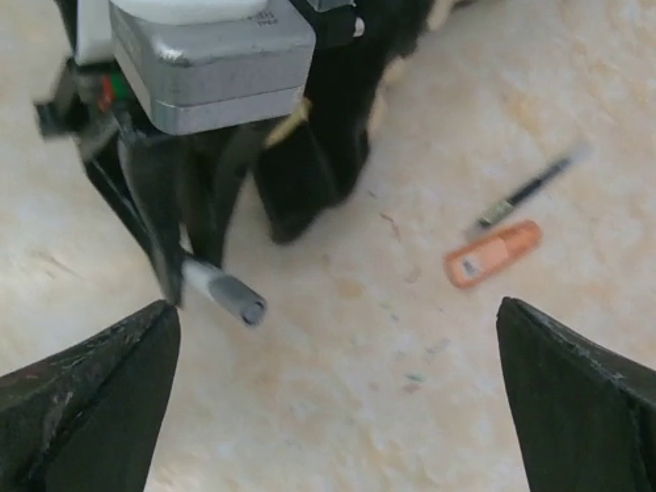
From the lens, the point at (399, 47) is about 31 cm away.
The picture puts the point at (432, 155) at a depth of 43 cm.
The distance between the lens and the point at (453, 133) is 43 cm.
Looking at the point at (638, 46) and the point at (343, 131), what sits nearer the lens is the point at (343, 131).
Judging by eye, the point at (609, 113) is 48 cm from the camera.
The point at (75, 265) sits 35 cm from the camera.
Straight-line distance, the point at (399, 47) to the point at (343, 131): 6 cm.
